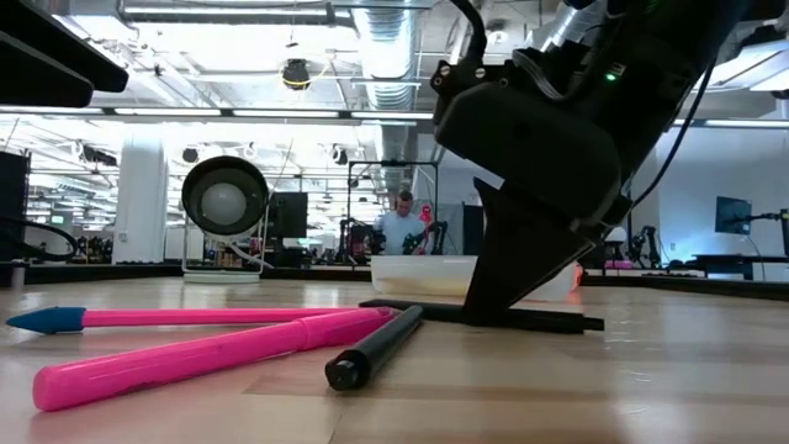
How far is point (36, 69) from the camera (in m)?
0.152
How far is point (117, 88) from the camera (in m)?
0.204
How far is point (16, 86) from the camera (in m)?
0.152
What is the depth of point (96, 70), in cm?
19.8
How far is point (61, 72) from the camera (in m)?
0.156
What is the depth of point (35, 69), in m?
0.152
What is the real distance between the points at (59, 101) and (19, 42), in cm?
2.3
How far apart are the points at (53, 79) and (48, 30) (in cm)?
5.7
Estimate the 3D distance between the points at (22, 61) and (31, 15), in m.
0.060
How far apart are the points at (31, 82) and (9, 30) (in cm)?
6.4
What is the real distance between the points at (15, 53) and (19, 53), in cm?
0.1
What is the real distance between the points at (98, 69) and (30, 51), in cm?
5.0
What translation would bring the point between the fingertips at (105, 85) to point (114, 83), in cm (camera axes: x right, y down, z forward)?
-0.9, -0.7, 1.8
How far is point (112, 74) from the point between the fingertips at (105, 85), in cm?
2.1
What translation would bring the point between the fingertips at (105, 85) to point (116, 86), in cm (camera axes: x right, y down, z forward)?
-0.8, -0.6, 1.9
